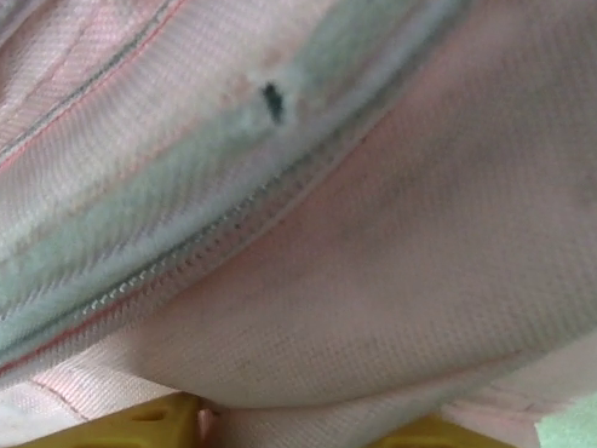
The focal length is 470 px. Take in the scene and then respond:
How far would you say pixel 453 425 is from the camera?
7.6cm

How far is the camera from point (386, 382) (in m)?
0.07

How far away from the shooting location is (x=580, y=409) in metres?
0.13

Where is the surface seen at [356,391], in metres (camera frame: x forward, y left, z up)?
(0.070, -0.009, -0.025)

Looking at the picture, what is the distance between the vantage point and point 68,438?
0.223ft

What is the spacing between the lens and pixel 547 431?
0.435 feet

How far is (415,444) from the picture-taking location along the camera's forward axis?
72mm

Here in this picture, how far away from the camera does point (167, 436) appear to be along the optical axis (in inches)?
2.76

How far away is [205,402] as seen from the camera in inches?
3.22

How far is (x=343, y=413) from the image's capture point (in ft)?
0.23

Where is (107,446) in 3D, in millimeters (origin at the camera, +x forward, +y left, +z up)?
(69, 29, -34)
